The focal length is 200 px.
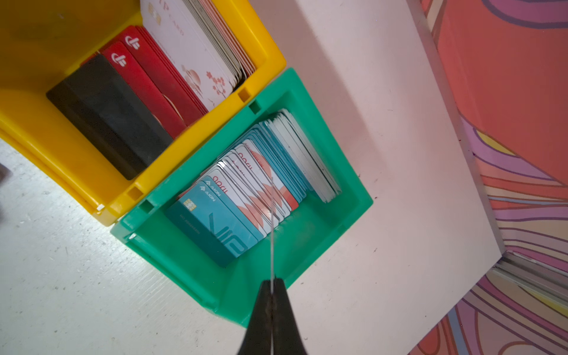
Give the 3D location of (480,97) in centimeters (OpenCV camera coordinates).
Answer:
(27.3, -9.9, 26.3)

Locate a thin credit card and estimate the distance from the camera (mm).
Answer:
(255,208), 205 mm

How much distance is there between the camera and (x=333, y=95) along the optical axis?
226 mm

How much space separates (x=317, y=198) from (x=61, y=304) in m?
0.273

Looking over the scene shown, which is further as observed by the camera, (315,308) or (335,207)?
(315,308)

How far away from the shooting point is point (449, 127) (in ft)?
0.906

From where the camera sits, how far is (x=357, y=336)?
30.0 centimetres

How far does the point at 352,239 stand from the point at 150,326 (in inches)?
10.18

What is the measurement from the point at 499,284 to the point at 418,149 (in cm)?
32.4

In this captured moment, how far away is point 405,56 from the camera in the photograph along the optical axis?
0.240 meters

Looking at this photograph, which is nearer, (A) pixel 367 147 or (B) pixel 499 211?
(A) pixel 367 147

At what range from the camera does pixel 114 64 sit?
0.553 ft

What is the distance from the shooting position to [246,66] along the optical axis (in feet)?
0.482

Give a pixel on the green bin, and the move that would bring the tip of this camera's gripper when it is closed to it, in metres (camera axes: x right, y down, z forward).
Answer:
[308, 246], offset (0.029, 0.007, 0.083)

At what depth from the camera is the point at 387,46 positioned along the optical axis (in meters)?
0.232

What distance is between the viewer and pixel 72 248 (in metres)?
0.189

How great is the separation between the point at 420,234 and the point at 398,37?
0.253m

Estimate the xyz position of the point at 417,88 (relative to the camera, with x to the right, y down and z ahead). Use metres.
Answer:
(0.183, -0.105, 0.252)

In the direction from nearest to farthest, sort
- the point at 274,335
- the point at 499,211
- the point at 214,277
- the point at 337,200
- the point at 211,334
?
the point at 274,335 → the point at 337,200 → the point at 214,277 → the point at 211,334 → the point at 499,211
